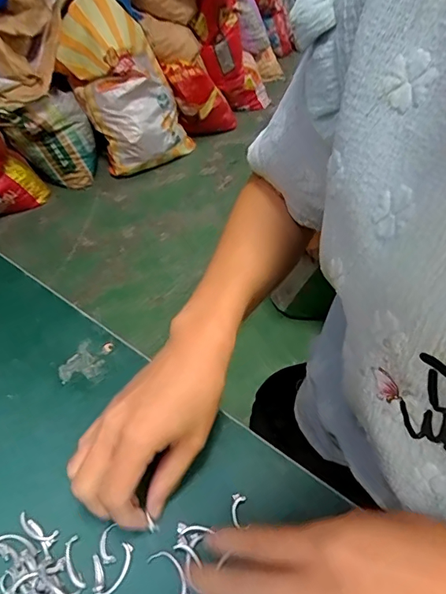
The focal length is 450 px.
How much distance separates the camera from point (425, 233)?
7.77 inches

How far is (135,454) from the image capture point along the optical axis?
25.6 centimetres

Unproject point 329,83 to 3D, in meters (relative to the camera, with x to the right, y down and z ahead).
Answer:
(0.060, -0.120, 0.252)

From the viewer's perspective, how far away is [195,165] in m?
1.782

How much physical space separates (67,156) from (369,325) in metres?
1.689

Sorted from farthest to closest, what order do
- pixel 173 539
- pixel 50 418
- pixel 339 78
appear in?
pixel 50 418 > pixel 173 539 > pixel 339 78

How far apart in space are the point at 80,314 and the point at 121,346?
0.052m

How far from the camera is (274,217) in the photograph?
37.0 cm

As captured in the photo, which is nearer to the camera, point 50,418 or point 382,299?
point 382,299

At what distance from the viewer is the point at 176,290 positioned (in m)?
1.377

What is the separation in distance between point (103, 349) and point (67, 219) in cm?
144.0

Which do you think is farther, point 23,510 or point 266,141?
point 266,141

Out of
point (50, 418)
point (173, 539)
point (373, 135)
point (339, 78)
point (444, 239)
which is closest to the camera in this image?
point (444, 239)

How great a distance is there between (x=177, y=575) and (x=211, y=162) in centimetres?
166.9

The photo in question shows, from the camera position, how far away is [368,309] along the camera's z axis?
0.229 metres

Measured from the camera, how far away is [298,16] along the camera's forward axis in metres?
0.248

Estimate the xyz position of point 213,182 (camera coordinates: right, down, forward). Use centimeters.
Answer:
(-3.7, -43.3, 170.1)

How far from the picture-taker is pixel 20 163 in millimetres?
1638

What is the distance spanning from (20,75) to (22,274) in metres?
1.409

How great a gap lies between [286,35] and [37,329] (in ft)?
8.234

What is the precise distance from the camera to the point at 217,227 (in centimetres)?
154.2

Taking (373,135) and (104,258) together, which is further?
(104,258)

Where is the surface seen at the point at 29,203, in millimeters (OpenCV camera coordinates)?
(-709, -342, 1665)
